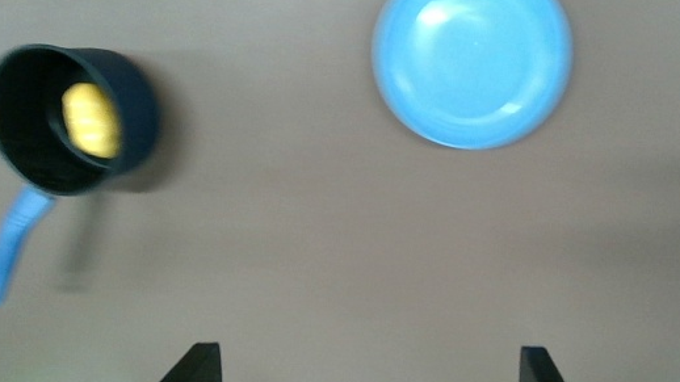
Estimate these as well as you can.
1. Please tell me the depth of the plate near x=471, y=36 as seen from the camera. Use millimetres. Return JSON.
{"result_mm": 543}
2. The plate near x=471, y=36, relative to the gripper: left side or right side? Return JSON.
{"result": "right"}
